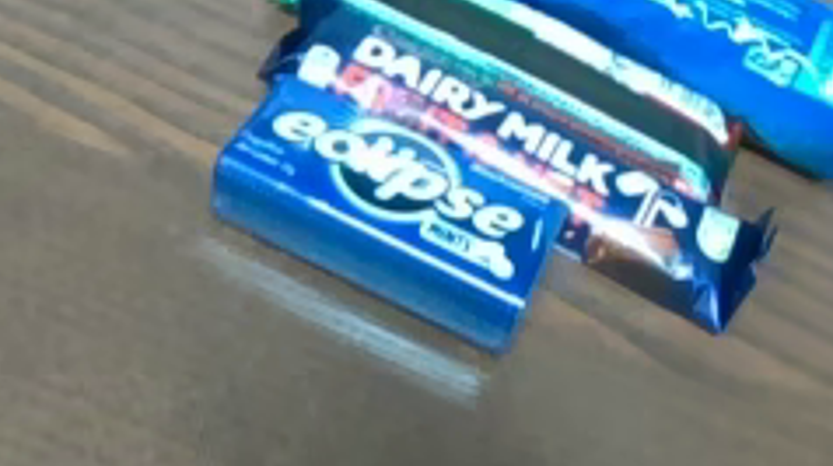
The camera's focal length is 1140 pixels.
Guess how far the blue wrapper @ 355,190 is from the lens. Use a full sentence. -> Seen from the camera, the blue wrapper @ 355,190 lies at a depth of 0.262 m.
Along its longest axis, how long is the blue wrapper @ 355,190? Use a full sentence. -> The length of the blue wrapper @ 355,190 is about 0.077 m.
